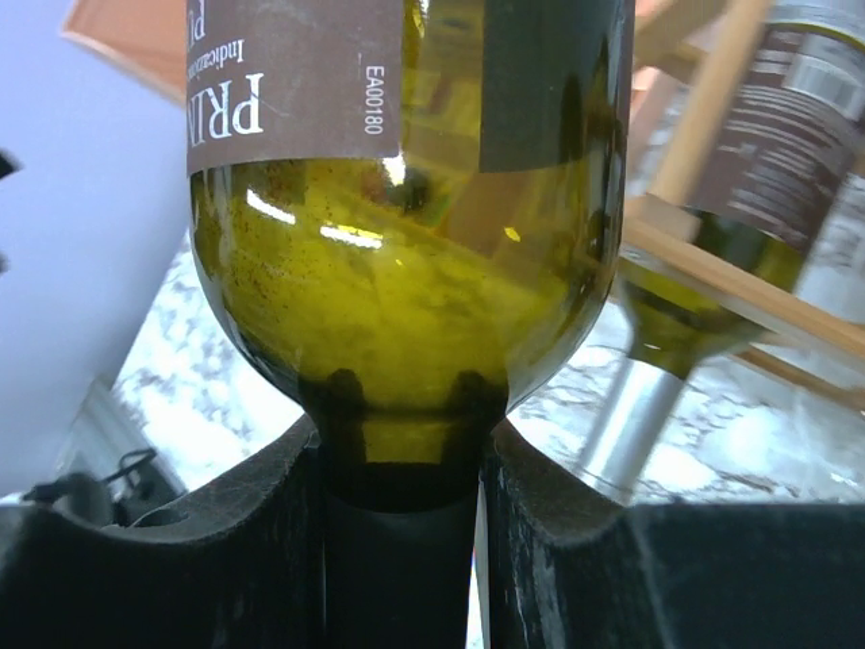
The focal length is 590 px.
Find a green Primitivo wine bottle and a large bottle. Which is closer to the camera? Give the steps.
Green Primitivo wine bottle: at (407, 125), depth ≈ 8.2 cm
Large bottle: at (802, 115), depth ≈ 21.8 cm
Compare the depths: 8.2 < 21.8
Answer: green Primitivo wine bottle
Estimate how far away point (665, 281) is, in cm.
23.8
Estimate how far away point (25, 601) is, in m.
0.034
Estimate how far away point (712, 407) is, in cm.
37.5
